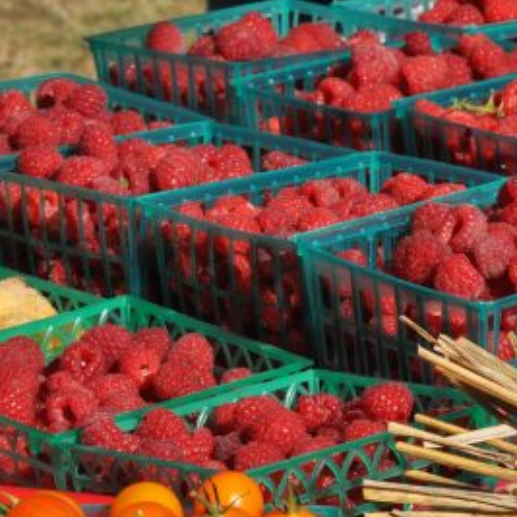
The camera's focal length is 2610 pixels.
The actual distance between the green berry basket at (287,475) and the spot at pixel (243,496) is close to 54 mm.
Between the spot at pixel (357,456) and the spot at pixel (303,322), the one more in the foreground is the spot at pixel (357,456).
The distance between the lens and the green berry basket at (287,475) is 822 mm.
